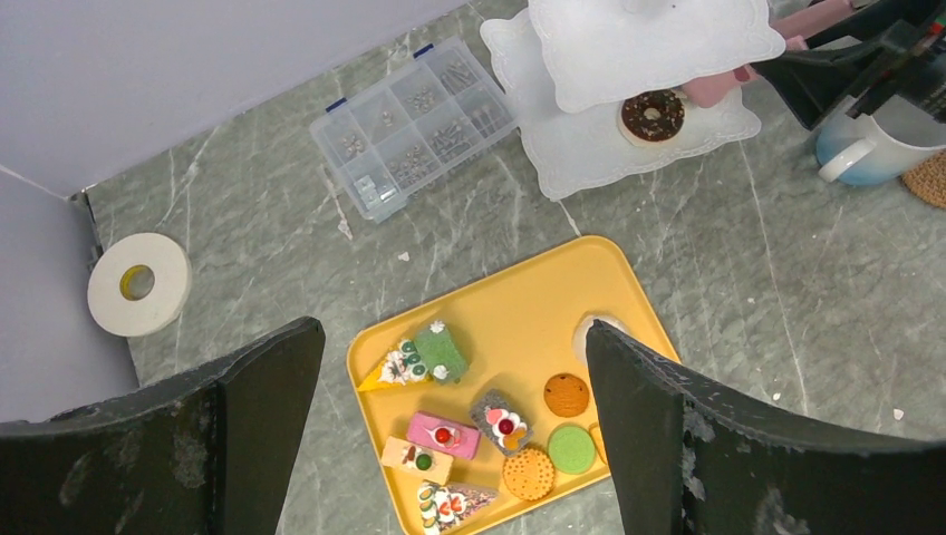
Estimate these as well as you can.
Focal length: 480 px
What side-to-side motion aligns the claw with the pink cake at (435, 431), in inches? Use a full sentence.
In the left-right direction, the pink cake at (435, 431) is displaced from the claw by 1.1 inches to the left.
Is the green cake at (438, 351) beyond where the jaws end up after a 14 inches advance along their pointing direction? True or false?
false
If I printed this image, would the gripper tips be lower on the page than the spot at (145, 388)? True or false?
False.
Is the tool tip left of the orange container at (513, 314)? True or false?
true
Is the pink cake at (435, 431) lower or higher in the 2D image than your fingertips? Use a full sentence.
In the 2D image, the pink cake at (435, 431) appears lower than the fingertips.
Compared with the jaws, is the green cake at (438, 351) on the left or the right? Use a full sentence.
With the gripper as reference, the green cake at (438, 351) sits to the left.
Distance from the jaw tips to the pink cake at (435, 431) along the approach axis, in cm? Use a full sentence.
To be level with the pink cake at (435, 431), the gripper must still advance 8.3 centimetres.
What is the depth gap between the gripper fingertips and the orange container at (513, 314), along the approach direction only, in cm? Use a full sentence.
Ignoring sideways offset, the orange container at (513, 314) is ahead of the fingertips along the approach axis by 20.2 centimetres.
